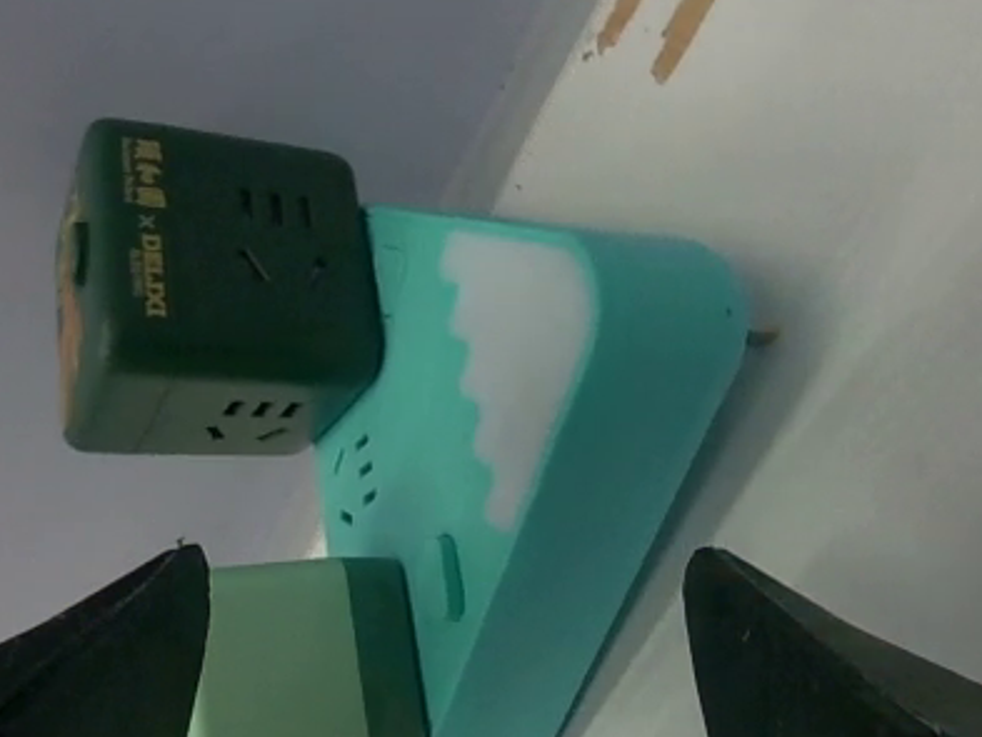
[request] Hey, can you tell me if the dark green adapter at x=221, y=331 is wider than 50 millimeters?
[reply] yes
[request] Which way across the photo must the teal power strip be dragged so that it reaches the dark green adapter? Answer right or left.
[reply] left
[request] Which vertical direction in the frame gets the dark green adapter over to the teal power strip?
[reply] down
